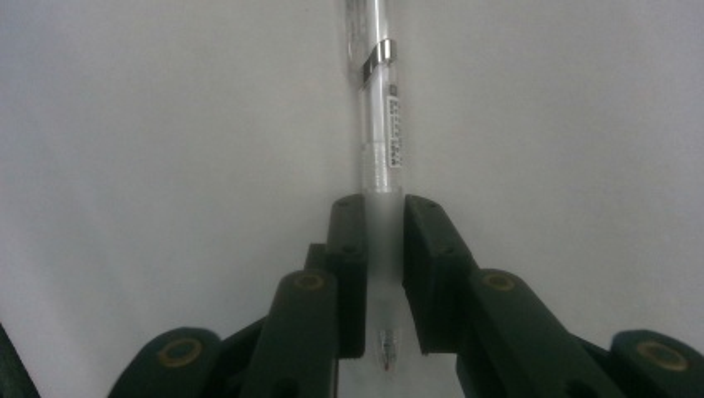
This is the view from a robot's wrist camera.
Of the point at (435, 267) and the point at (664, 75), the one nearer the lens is the point at (435, 267).
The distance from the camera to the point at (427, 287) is 69 mm.
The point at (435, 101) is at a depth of 111 mm.
